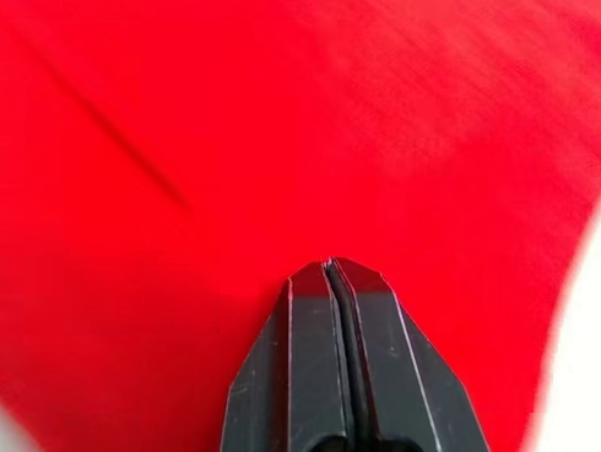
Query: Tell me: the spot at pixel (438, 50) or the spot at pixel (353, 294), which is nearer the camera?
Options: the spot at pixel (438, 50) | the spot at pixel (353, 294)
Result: the spot at pixel (353, 294)
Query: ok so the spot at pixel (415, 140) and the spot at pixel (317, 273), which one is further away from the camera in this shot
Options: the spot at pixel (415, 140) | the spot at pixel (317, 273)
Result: the spot at pixel (415, 140)
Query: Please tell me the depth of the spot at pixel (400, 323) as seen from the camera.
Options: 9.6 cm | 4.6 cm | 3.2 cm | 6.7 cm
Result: 6.7 cm
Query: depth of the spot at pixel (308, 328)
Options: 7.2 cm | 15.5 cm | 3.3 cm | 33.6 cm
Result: 7.2 cm
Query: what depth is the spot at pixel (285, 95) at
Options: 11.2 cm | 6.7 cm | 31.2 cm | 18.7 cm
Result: 11.2 cm
